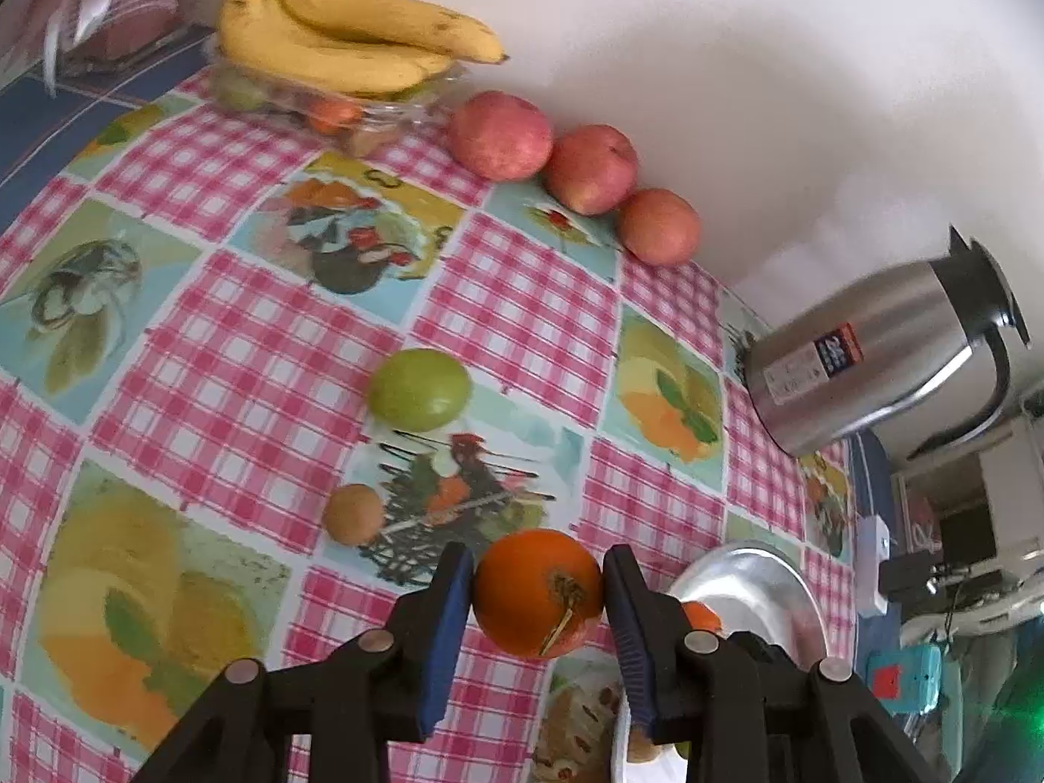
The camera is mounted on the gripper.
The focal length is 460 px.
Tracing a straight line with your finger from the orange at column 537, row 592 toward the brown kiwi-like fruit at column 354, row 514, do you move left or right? left
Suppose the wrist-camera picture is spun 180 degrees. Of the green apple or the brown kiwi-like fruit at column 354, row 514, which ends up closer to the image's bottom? the green apple
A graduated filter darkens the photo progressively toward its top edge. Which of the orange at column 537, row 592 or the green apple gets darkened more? the green apple
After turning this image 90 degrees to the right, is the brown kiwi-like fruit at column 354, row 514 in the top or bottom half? top
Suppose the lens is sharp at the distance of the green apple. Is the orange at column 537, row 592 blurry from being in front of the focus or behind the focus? in front of the focus
